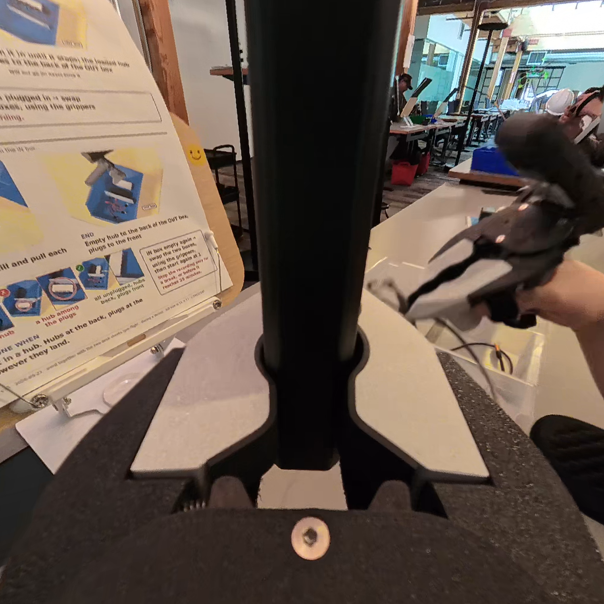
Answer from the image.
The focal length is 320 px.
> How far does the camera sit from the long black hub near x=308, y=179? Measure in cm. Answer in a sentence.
Its depth is about 5.8 centimetres.
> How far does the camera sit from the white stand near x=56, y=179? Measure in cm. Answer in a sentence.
Its depth is about 29.5 centimetres.
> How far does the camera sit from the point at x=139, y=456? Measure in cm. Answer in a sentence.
Its depth is about 6.4 centimetres.
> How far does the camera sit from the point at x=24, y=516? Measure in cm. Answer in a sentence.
Its depth is about 32.3 centimetres.
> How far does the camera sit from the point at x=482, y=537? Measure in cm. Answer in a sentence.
Its depth is about 5.0 centimetres.
